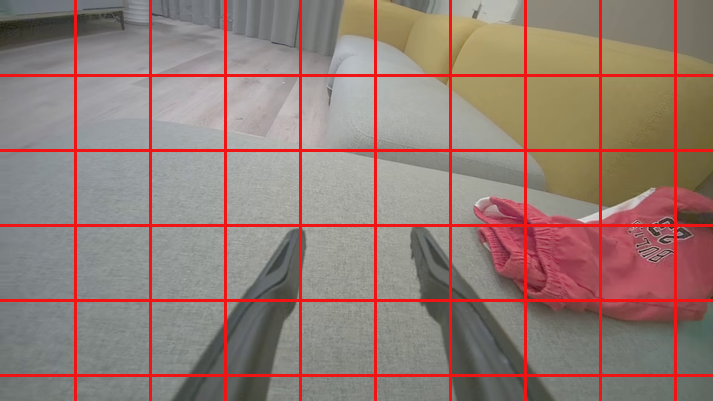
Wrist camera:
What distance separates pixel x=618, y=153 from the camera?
roughly 606 millimetres
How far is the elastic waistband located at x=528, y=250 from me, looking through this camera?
roughly 243 millimetres
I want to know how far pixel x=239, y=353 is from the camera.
roughly 61 millimetres
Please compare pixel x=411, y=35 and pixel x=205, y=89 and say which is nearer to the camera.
pixel x=205, y=89
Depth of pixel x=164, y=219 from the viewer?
roughly 222 millimetres
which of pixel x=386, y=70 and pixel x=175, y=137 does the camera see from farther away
pixel x=386, y=70
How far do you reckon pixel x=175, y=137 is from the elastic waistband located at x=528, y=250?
roughly 419 millimetres
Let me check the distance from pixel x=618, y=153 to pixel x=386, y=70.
roughly 871 millimetres
